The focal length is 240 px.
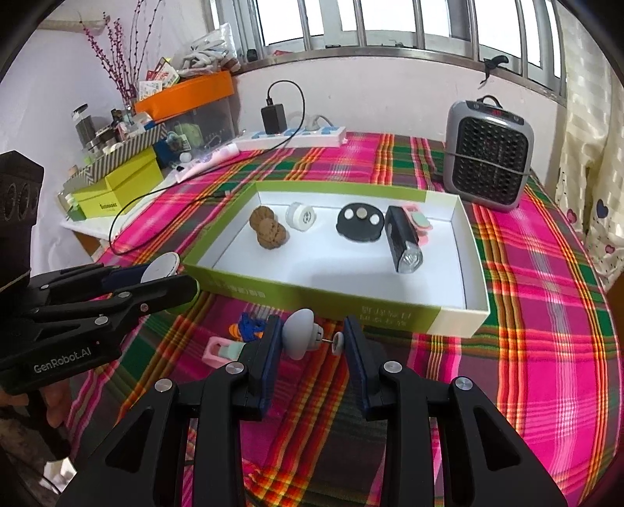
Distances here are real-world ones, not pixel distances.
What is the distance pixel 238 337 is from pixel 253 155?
415 mm

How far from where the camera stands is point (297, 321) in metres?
0.109

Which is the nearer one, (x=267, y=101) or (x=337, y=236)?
(x=337, y=236)

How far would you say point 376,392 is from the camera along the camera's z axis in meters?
0.070

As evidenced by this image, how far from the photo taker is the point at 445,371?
133 mm

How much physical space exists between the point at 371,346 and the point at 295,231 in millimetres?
178

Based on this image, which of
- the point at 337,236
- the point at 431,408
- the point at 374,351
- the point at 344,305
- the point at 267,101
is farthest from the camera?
the point at 267,101

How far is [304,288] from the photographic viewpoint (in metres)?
0.154

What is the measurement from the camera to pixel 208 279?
190 millimetres

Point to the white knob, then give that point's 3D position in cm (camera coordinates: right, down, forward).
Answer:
(298, 338), at (-0.5, 3.5, 10.5)

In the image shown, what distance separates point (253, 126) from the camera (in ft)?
2.063

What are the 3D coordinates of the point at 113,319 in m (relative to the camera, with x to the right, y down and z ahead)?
(-0.091, 0.027, 0.081)

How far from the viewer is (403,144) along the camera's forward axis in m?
0.426

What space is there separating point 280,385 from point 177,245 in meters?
0.223

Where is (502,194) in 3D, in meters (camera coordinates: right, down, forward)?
(0.236, -0.083, 0.217)

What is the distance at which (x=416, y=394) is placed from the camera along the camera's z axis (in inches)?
2.43

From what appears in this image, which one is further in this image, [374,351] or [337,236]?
[337,236]

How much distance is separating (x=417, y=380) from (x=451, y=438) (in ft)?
0.082
